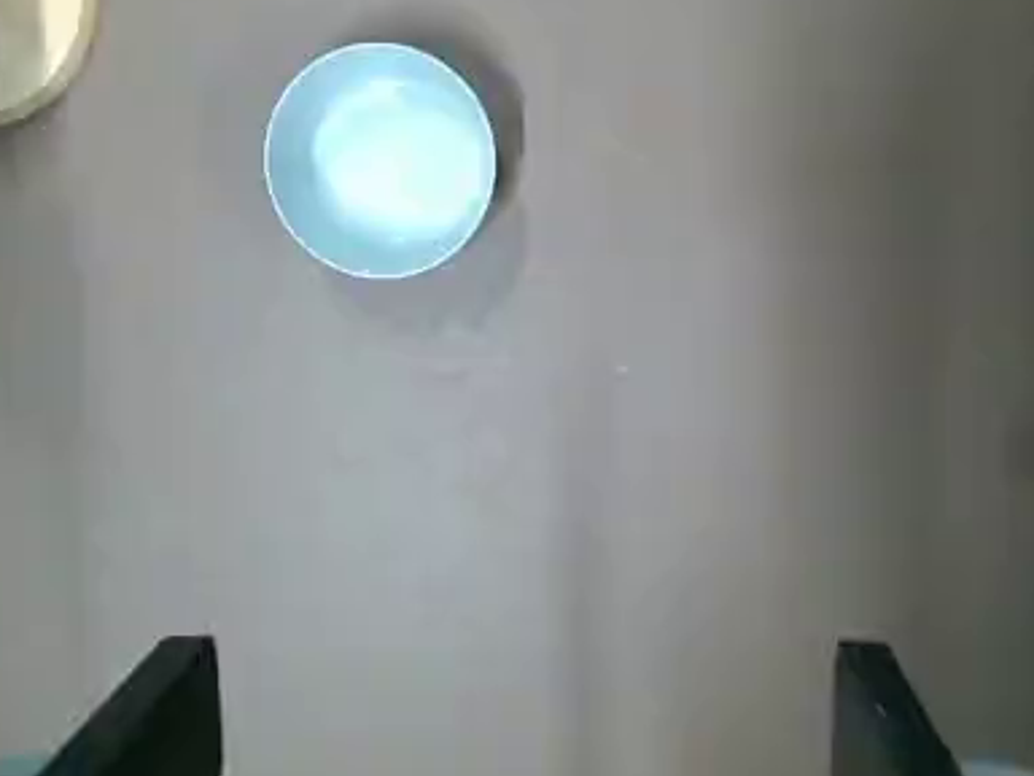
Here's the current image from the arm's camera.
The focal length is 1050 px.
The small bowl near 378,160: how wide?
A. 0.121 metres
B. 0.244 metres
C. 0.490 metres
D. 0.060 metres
A.
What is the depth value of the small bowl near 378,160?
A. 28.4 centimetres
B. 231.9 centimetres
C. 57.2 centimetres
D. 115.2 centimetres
C.
